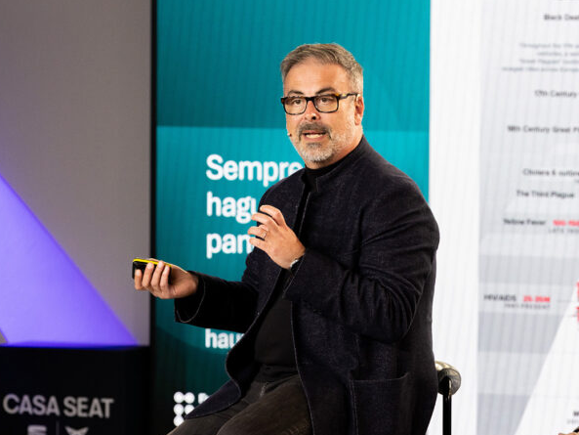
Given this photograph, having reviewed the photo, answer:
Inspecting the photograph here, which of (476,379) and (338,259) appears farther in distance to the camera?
(476,379)

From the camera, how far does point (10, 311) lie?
993 cm

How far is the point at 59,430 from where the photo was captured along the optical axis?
9.28 metres

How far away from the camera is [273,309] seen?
5813 millimetres

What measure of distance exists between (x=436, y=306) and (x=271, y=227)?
337 centimetres

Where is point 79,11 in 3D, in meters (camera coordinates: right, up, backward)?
(-0.88, 0.87, -9.79)

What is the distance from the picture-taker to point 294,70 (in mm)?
5819

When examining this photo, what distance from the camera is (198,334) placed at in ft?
29.5

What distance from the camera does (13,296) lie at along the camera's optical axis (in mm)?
9933

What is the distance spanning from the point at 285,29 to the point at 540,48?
100 centimetres

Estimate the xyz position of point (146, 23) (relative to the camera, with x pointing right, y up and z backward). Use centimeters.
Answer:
(-60, 81, -971)

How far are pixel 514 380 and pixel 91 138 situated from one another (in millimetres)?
2282

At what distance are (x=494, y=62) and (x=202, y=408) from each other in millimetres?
3048

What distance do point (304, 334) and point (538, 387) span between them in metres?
3.16

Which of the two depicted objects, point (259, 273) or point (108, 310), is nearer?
point (259, 273)

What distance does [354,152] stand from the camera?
583 cm

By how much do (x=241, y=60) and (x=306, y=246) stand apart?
3305 mm

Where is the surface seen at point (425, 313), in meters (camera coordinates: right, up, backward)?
(0.33, -0.23, -5.62)

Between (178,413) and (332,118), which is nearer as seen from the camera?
(332,118)

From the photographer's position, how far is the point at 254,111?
890 centimetres

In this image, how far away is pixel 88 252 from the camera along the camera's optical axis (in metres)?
9.83
